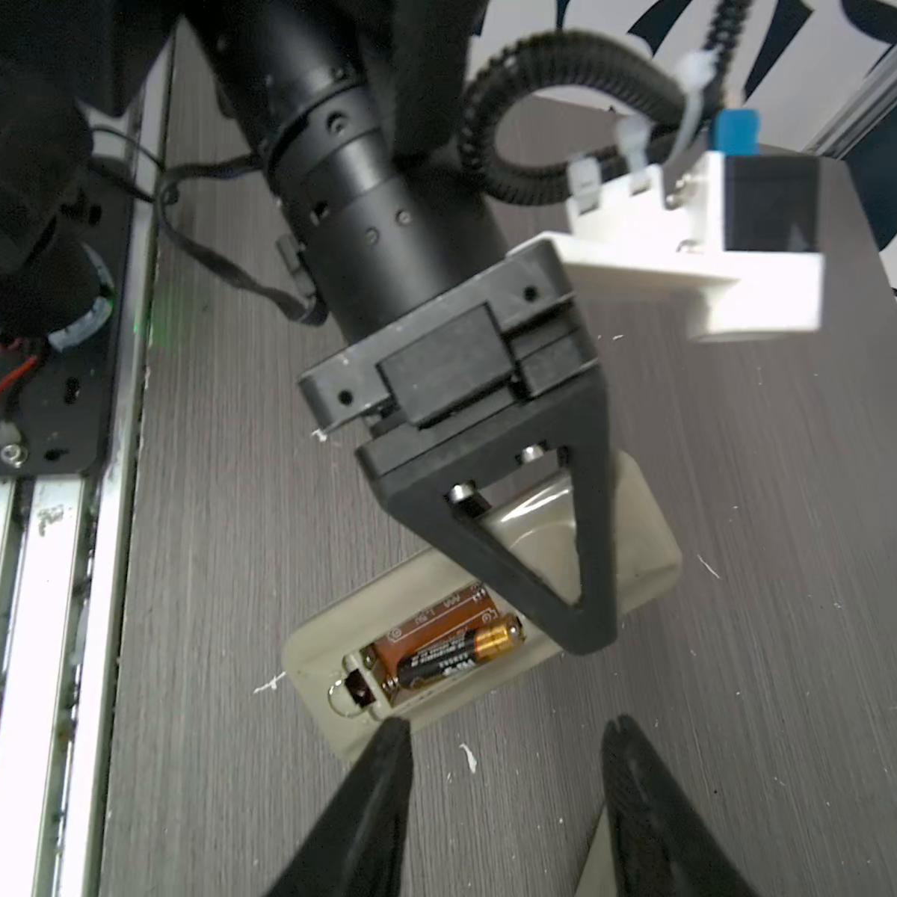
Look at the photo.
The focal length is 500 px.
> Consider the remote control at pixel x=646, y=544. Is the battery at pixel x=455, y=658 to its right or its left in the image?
Left
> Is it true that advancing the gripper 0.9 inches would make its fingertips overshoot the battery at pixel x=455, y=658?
No
